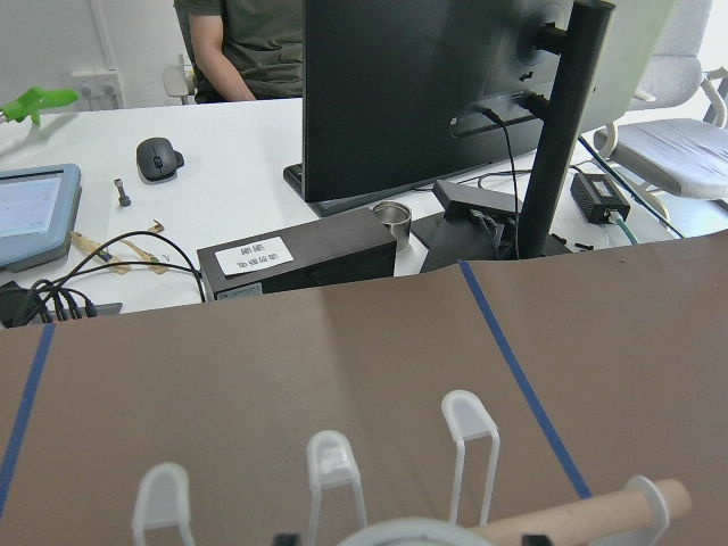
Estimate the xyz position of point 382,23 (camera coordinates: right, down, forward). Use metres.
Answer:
(0.016, -0.223, 0.472)

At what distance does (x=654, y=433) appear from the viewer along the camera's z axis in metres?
0.413

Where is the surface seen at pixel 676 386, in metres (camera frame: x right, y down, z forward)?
(0.265, 0.098, 0.447)

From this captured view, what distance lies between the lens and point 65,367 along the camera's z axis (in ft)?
1.436

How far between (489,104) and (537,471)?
0.399 m

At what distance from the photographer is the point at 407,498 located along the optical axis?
0.366 m

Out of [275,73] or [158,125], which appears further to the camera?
[275,73]

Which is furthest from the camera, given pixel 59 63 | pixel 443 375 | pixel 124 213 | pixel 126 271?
pixel 59 63

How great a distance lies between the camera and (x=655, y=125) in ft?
5.820

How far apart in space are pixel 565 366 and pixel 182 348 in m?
0.334

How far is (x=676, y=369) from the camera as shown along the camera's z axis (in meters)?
0.461

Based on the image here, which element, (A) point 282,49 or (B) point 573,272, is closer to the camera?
(B) point 573,272

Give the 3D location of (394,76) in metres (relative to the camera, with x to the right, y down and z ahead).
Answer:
(0.028, -0.190, 0.514)

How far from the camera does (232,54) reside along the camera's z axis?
1443 mm

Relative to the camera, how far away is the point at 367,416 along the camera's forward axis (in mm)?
414

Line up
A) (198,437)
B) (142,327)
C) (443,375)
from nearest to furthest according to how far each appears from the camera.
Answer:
1. (198,437)
2. (443,375)
3. (142,327)

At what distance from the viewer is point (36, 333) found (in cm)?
46.5

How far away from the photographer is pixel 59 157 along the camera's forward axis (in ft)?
2.921

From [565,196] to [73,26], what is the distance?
6.429 ft

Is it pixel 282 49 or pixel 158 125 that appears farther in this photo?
pixel 282 49

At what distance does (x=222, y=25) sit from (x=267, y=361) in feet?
4.073

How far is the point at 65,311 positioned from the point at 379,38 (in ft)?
1.429

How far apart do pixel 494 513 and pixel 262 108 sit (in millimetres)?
903
